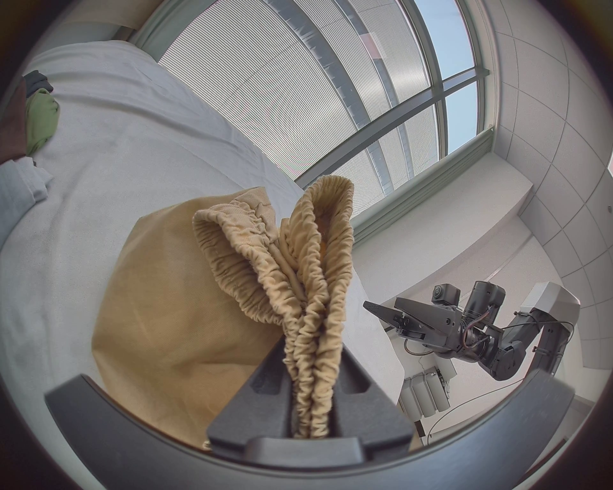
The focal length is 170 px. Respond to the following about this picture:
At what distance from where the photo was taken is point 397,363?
70.1cm

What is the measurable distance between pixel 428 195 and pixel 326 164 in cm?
142.8

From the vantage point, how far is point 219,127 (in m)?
0.56

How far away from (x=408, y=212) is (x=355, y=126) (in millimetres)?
1255

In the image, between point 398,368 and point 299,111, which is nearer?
point 398,368

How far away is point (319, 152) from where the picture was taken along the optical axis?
4.059ft

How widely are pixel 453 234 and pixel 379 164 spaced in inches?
45.71

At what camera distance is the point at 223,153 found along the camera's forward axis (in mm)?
461

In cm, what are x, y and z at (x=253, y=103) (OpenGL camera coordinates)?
(-33.1, 88.9, -80.7)

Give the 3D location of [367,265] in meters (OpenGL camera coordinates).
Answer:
(0.739, -0.238, -1.916)

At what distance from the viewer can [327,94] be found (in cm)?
89.3

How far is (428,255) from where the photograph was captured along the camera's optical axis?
5.188 ft

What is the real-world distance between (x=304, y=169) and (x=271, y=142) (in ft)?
1.19

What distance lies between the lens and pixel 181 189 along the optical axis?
0.25m

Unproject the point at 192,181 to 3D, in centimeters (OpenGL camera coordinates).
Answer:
(-23.3, 13.2, -28.3)

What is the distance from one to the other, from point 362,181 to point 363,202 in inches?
10.24

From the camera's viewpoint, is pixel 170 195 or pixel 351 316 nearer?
pixel 170 195

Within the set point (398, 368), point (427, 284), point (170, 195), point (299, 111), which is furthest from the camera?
point (427, 284)

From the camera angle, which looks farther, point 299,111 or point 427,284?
point 427,284

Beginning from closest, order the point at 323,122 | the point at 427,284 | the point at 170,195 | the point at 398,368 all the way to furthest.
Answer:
1. the point at 170,195
2. the point at 398,368
3. the point at 323,122
4. the point at 427,284

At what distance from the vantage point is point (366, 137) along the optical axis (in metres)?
1.12

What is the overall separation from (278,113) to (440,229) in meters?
1.98

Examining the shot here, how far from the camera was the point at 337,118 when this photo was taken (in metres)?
1.05
